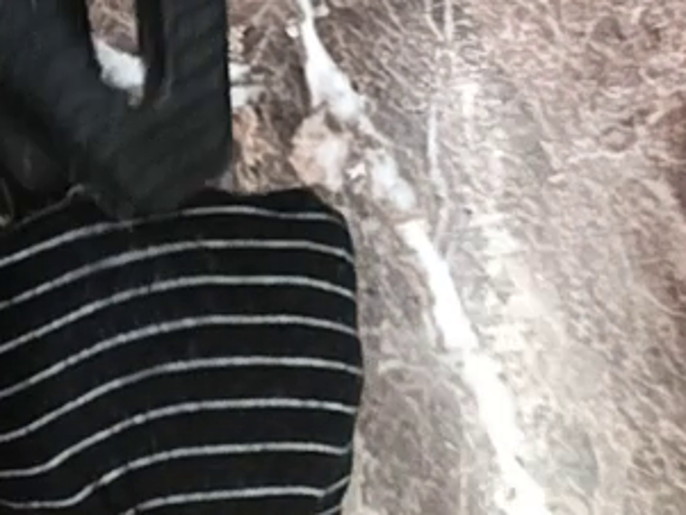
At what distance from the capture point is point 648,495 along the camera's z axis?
13.6 cm

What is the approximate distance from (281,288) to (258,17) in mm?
71

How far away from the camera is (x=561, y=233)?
0.145 meters

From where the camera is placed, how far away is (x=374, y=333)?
13.6 cm

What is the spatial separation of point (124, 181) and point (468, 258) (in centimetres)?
7.3

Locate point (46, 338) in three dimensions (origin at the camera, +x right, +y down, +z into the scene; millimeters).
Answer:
(-37, 11, 93)

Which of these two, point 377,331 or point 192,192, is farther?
point 377,331

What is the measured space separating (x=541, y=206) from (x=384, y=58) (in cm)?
4.1

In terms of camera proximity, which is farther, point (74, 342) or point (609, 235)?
point (609, 235)

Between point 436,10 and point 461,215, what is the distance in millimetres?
43

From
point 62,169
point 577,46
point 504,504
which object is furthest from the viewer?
point 577,46

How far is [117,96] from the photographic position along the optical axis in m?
0.083

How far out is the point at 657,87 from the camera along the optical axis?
155 millimetres

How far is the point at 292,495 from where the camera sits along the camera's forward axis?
3.53 inches

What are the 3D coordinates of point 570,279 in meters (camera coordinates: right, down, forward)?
(0.043, 0.005, 0.143)

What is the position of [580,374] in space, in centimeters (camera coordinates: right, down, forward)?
(4.4, 2.2, 13.9)

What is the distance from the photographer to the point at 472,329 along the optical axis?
13.9cm

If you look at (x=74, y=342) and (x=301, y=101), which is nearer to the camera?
(x=74, y=342)

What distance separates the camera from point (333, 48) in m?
0.147

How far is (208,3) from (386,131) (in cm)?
6.3

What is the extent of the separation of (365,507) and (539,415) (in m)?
0.034

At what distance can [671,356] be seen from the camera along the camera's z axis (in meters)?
0.142

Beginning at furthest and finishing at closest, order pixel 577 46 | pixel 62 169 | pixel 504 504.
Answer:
1. pixel 577 46
2. pixel 504 504
3. pixel 62 169
